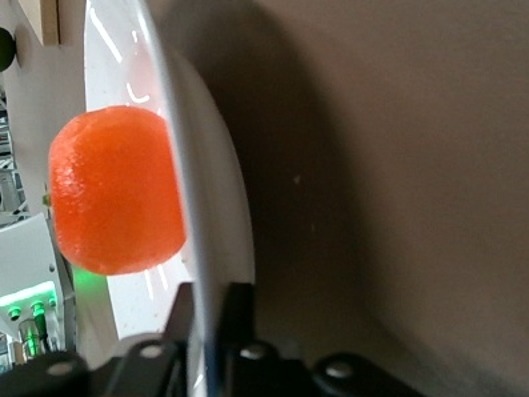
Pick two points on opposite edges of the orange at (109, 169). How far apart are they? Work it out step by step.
Physical size ≈ 6.2 cm
Opposite edges: (100, 110), (126, 271)
Apparent size = √((126 − 100)² + (271 − 110)²) = 163 px
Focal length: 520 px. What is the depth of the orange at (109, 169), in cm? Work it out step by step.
Distance = focal length × physical size / apparent size = 520 × 6.2 / 163 = 19.8 cm
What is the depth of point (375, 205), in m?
0.140
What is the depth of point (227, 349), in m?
0.119
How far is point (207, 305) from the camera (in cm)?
12.9
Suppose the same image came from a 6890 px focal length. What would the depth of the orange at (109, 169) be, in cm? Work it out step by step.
Distance = focal length × physical size / apparent size = 6890 × 6.2 / 163 = 262.1 cm
